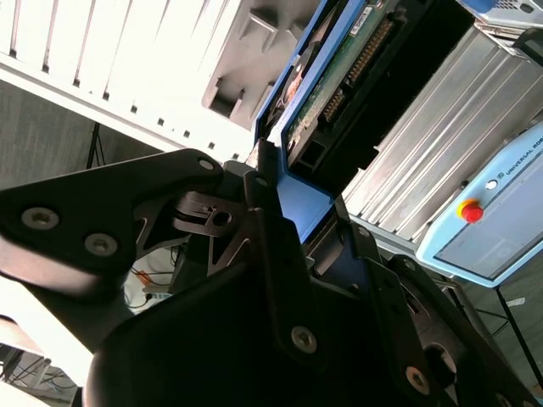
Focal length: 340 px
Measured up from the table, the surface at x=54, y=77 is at 0.0 inches.
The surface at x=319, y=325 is 16.8 inches above the table.
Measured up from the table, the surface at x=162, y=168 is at 15.2 inches.
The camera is 18.6 inches above the table.
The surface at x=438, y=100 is 0.0 inches above the table.
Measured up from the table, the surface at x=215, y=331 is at 17.0 inches.
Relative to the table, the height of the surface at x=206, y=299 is 16.7 inches.
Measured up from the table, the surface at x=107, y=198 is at 16.0 inches.
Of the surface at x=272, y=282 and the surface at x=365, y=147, the surface at x=365, y=147 is lower.
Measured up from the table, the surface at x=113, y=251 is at 16.6 inches.
